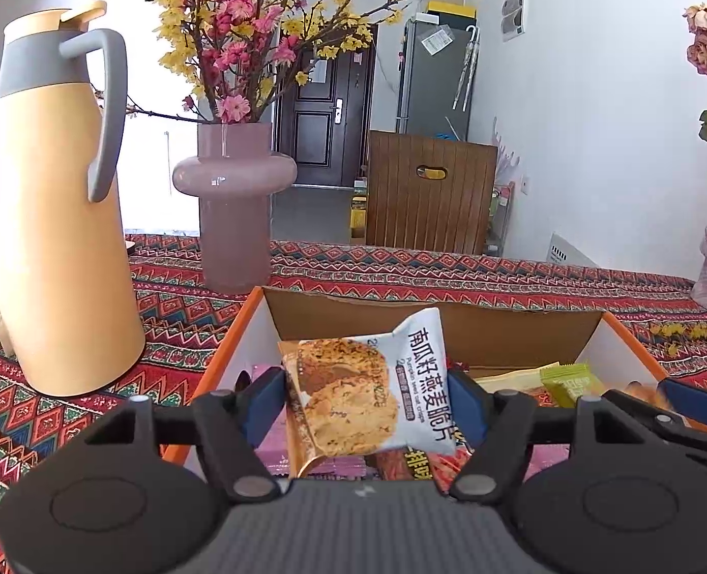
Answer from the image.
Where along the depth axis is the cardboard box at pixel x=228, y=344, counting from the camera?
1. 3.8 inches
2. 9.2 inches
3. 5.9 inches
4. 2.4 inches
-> 2. 9.2 inches
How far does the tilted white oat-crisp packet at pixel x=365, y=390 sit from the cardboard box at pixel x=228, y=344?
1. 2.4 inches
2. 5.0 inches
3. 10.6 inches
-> 2. 5.0 inches
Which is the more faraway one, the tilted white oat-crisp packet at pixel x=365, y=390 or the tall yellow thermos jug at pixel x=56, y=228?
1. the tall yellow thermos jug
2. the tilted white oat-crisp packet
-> 1. the tall yellow thermos jug
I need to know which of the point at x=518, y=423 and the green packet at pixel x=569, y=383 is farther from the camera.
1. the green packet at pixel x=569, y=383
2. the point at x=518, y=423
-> 1. the green packet at pixel x=569, y=383
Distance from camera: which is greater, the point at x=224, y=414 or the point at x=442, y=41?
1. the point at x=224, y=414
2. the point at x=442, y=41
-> 2. the point at x=442, y=41
